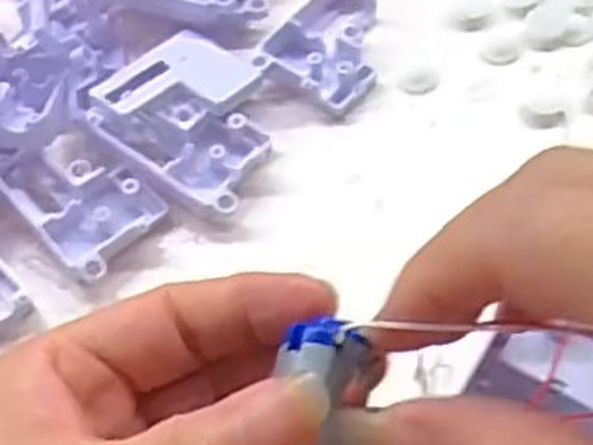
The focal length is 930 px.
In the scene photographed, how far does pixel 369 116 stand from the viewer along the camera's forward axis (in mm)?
313

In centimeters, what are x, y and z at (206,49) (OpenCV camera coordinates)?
(-3.0, -5.7, 31.4)

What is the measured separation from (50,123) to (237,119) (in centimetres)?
5.9

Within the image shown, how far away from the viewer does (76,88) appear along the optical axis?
30.1 cm

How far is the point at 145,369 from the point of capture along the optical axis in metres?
0.200

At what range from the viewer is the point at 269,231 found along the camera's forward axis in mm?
294

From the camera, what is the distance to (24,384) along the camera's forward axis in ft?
0.618

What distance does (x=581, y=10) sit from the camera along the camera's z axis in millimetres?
327

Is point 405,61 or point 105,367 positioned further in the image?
point 405,61

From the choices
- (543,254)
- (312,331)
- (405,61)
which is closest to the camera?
(543,254)

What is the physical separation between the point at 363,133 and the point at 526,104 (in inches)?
2.17

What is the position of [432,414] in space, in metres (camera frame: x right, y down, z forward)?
(0.024, 0.034, 0.162)

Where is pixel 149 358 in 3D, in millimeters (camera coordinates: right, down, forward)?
(-32, 29, 200)

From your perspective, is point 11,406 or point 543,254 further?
point 11,406

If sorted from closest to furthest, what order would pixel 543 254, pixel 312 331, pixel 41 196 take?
pixel 543 254 < pixel 312 331 < pixel 41 196

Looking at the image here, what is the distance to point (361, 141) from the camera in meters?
0.308

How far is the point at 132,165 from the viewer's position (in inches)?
11.54

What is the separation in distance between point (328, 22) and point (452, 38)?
0.142ft

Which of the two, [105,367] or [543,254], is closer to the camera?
[543,254]

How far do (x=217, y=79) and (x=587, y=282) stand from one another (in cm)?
18.4

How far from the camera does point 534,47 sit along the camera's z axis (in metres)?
0.323

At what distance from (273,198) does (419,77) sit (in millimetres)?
68
